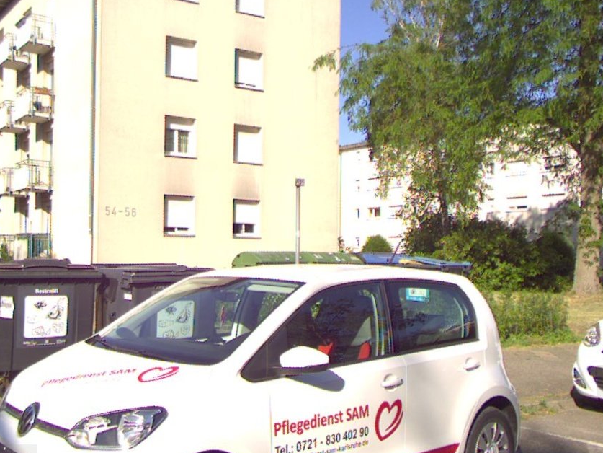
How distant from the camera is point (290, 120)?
28.8m

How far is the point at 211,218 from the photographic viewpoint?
86.6 ft

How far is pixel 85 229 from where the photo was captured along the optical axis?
23590mm

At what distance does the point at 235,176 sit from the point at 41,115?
8.36m

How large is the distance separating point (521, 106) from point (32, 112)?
1769cm

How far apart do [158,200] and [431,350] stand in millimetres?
21300

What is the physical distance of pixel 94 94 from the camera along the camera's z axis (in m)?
23.5

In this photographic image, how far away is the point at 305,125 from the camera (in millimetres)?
29347

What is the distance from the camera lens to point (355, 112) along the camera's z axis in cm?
2647

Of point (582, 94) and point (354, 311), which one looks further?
point (582, 94)

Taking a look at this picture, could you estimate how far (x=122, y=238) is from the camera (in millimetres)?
23977

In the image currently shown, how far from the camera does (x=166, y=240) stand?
2516cm

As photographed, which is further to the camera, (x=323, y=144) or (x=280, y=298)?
(x=323, y=144)

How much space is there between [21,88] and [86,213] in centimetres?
639

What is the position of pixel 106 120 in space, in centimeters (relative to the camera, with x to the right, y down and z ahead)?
(-668, -351, 2374)

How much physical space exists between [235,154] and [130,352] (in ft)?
79.1

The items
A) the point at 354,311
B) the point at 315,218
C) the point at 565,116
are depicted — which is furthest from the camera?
the point at 315,218

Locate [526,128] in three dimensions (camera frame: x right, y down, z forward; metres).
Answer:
(5.80, -2.47, 20.18)

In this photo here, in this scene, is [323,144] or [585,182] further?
[323,144]

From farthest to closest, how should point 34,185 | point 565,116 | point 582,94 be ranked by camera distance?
point 34,185 > point 565,116 > point 582,94

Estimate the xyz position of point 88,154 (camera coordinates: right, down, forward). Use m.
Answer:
(-7.31, -2.41, 23.66)

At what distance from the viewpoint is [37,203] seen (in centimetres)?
2799

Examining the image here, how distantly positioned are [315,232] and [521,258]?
7685mm
